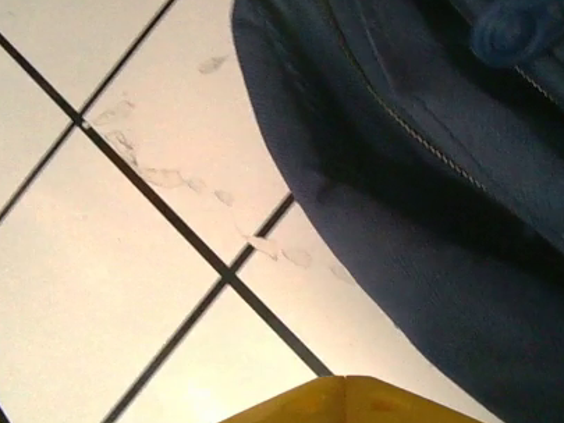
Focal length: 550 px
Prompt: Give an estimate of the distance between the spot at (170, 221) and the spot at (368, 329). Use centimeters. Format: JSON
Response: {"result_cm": 8.3}

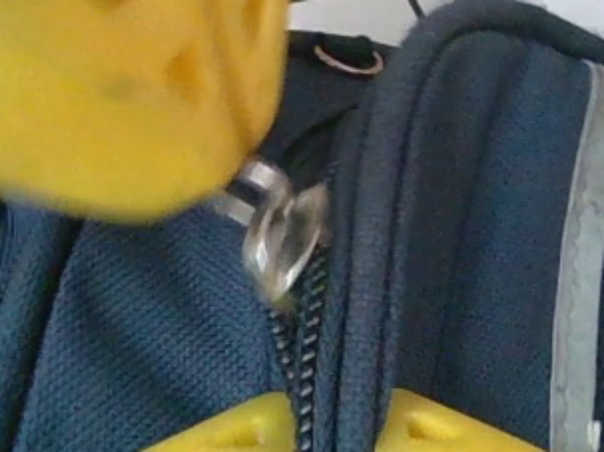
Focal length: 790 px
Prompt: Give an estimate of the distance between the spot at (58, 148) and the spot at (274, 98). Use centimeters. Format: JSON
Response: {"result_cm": 2.5}

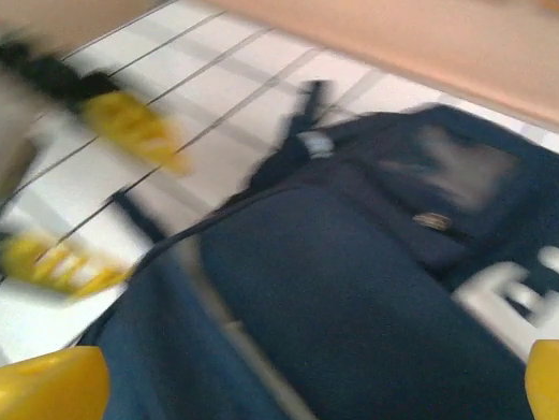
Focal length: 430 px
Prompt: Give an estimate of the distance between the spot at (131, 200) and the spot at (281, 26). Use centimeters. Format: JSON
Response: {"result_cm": 36.9}

